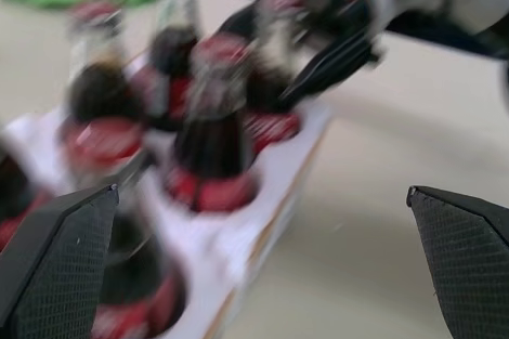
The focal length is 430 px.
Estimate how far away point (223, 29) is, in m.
0.30
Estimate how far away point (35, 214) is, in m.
0.08
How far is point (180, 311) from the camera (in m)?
0.21
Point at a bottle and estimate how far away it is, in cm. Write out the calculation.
Location: (209, 175)
Edges: (211, 37), (211, 211)
Size in the image = 211 - 37 = 174 px
Actual size ~ 9.8 cm
Depth = focal length * actual size / size in the image = 430 * 9.8 / 174 = 24.2 cm
